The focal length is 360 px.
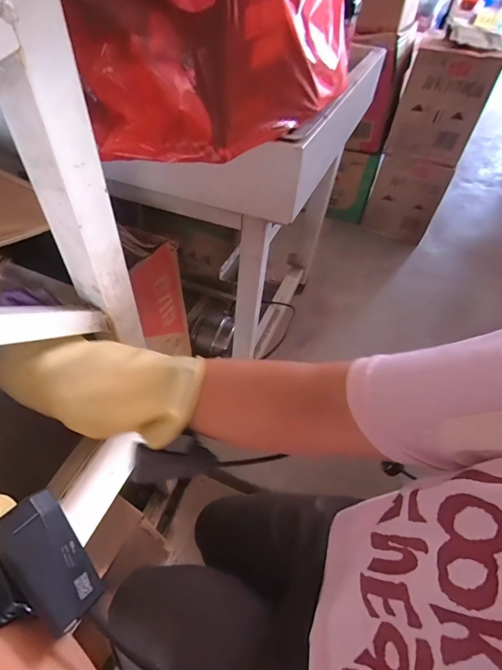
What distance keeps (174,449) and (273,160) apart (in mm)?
345

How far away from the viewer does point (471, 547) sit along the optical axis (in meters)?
0.21

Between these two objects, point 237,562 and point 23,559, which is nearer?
point 23,559

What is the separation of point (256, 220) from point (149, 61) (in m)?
0.23

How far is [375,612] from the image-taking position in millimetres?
255

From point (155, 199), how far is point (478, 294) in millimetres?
1158

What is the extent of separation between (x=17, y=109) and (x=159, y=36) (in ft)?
0.54

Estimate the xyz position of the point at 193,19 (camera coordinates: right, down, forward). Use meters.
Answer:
(-0.047, -0.250, 0.300)

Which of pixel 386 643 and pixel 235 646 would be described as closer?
pixel 386 643

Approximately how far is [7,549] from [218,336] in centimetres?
73.0

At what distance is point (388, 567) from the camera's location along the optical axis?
0.821ft

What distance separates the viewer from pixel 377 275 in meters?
1.31

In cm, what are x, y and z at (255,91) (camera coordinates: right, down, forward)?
(0.2, -23.7, 37.0)

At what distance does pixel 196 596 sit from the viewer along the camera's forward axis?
1.580 feet

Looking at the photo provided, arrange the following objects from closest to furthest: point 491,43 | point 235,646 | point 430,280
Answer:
point 235,646, point 491,43, point 430,280

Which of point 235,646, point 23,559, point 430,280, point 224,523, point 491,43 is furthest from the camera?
point 430,280

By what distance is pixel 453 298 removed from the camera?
1.28 metres

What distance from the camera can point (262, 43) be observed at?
34.2cm

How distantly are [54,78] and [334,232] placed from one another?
128.2 centimetres

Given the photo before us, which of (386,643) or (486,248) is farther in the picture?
(486,248)

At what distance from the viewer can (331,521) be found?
0.50 meters

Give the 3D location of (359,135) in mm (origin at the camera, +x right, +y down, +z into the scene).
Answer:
(344, -638, 1238)

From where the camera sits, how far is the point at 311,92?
0.43 meters
